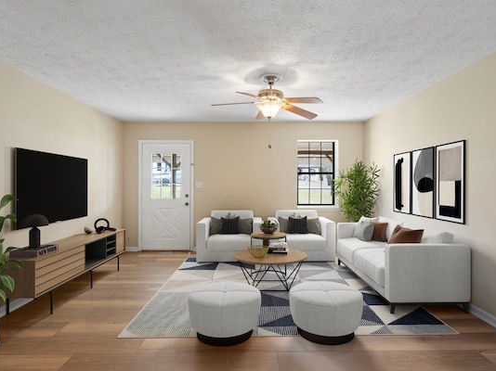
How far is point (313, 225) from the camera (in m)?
5.641
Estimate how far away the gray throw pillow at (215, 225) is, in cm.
568.8
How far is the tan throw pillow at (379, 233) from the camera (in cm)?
476.2
